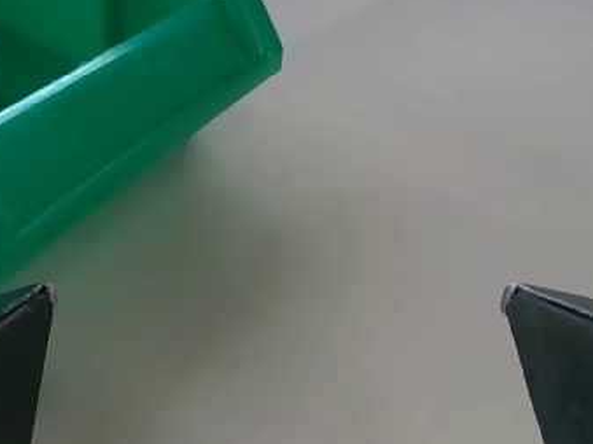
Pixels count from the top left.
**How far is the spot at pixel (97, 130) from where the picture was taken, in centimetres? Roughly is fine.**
Maybe 16 cm.

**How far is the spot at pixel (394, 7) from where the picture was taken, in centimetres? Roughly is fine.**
Maybe 32 cm.

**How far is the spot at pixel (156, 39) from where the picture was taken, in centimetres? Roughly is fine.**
Maybe 17 cm.

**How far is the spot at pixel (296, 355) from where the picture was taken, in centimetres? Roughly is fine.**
Maybe 17 cm.

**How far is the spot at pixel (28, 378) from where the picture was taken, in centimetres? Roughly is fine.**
Maybe 9 cm.

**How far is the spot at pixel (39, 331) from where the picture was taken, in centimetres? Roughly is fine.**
Maybe 10 cm.

